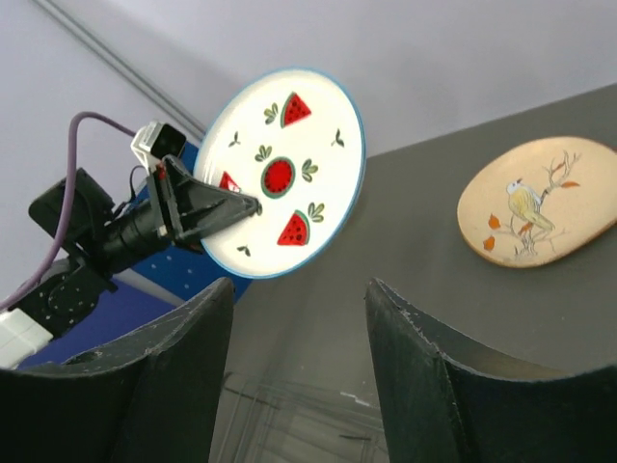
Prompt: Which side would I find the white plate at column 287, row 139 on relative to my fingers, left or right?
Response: Left

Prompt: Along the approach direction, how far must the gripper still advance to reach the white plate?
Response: About 22.5 centimeters

